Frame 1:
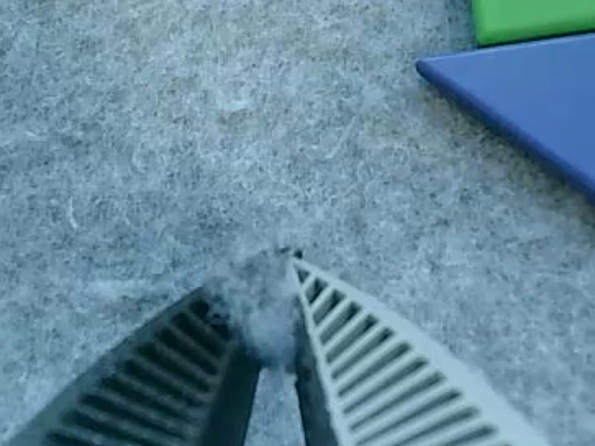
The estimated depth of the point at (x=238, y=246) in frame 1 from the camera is 15.6 centimetres.
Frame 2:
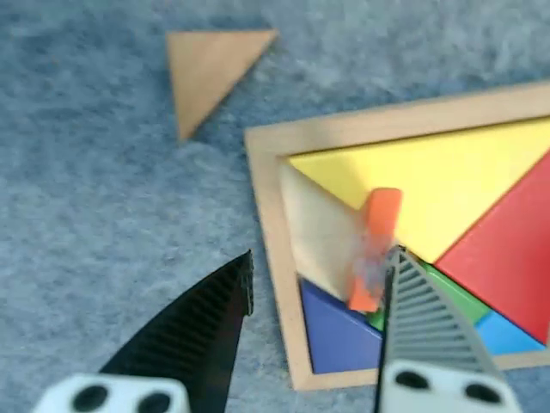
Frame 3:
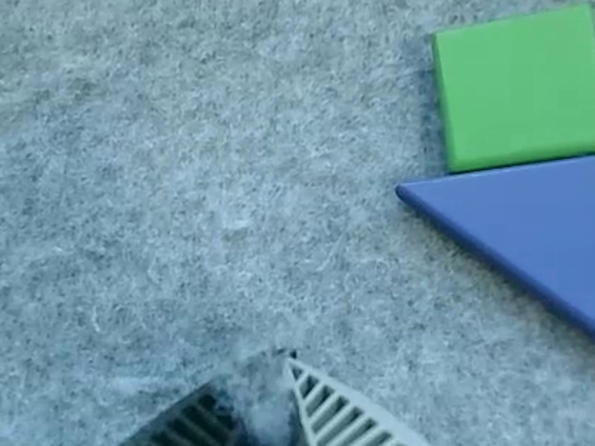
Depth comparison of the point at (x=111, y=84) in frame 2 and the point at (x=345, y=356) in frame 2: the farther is the point at (x=345, y=356) in frame 2.
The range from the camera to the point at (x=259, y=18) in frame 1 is 16.1 centimetres.
